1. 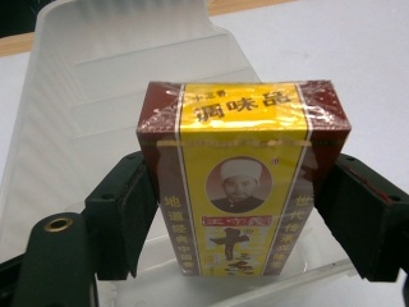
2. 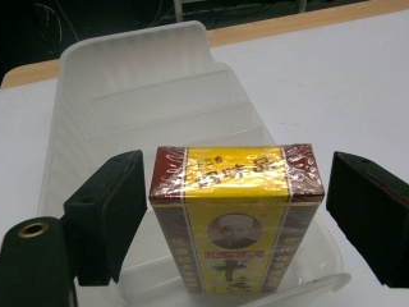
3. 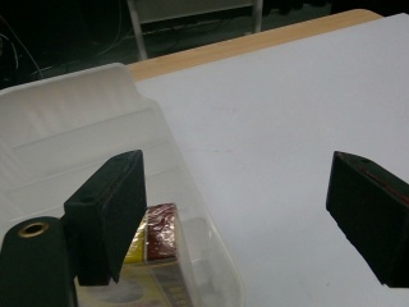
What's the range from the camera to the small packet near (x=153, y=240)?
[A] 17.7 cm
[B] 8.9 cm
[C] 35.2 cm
B
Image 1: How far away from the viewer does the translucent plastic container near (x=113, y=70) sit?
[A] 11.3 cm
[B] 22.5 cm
B
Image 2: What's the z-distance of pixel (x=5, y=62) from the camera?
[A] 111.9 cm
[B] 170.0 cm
A
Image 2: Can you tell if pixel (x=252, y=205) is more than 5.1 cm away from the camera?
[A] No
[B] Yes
B
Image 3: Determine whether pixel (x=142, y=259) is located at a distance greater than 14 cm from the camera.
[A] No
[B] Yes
A
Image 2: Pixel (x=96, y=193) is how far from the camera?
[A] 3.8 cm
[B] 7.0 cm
B
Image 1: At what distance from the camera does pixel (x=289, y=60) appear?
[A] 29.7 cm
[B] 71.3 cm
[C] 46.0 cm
A
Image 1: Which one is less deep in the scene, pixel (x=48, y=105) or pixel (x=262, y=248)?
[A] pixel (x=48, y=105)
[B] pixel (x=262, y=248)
B
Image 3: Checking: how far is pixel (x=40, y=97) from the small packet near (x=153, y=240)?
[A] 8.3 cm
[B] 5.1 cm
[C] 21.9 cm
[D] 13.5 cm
C
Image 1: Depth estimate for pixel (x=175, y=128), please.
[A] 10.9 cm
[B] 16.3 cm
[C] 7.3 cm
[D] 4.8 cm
C
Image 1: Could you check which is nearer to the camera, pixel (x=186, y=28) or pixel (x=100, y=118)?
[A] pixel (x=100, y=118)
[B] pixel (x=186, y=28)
A
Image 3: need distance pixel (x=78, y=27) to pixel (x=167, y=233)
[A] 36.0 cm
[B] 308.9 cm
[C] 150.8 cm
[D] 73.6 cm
C
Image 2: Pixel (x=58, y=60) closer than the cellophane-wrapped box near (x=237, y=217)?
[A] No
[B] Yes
A
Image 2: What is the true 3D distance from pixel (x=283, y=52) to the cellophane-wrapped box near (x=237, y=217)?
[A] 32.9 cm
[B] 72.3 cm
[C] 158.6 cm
A
